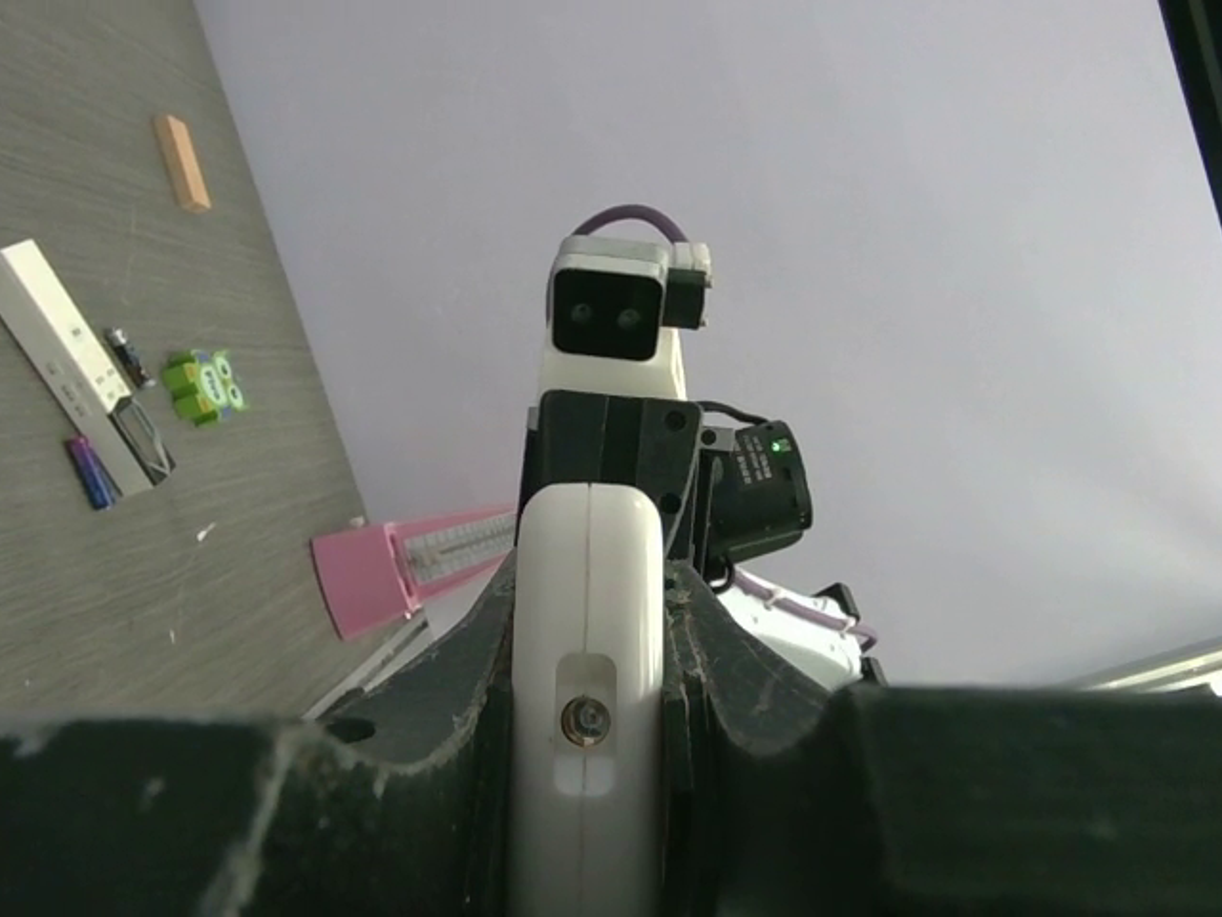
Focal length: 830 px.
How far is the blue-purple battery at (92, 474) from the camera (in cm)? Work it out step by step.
Actual size: about 4.2 cm
Endpoints: (77, 438), (106, 507)
Size in pixels = sqrt((106 - 77)^2 + (507 - 438)^2) = 75 px
Distance from the camera = focal length * actual size / size in pixels = 830 * 4.2 / 75 = 46.5 cm
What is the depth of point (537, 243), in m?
0.868
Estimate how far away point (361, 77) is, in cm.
86.2
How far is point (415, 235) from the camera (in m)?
0.872
